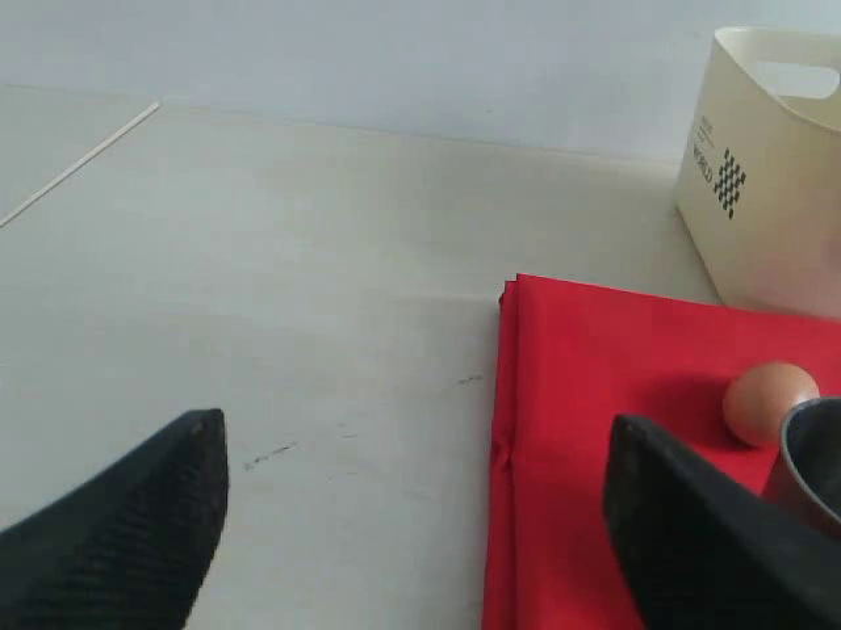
1. For the cup to be deleted by the crop, which half of the frame should be trimmed off, left or right?
(A) left
(B) right
B
2. If objects were handed over in order from the top of the image to the bottom, which of the egg at (760, 397) or the cup would be handed over last?
(A) the egg
(B) the cup
B
3. Plotting raw top-origin pixel (x, y) centers on a standard y-up chart, which point sits nearer the chart's top, the cup or the egg at (760, 397)?
(A) the egg
(B) the cup
B
4. Should someone who says the cup appears right of the gripper in the wrist camera view be corrected?
(A) no
(B) yes
A
